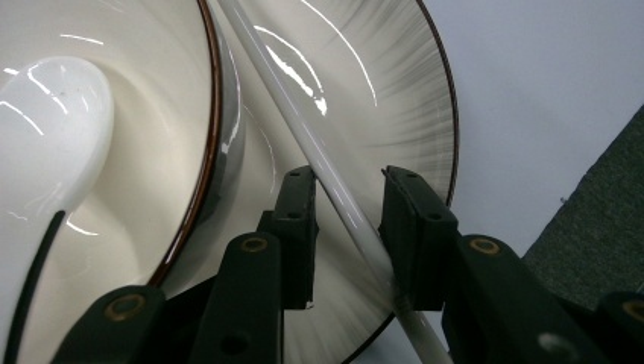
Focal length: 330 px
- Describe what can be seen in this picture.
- A black gripper is around a thin glossy white stick over a cream plate with a brown rim, next to a bowl with a white spoon in it.
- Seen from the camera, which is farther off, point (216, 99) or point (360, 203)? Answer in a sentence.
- Measured from the camera, the farther of point (216, 99) and point (360, 203) is point (360, 203).
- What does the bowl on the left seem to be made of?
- It seems to be made of glazed ceramic.
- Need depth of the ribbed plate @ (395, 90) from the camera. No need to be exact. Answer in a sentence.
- The distance between the lens and the ribbed plate @ (395, 90) is 12 centimeters.
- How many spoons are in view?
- One spoon
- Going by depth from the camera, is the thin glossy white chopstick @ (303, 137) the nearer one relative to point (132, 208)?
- yes
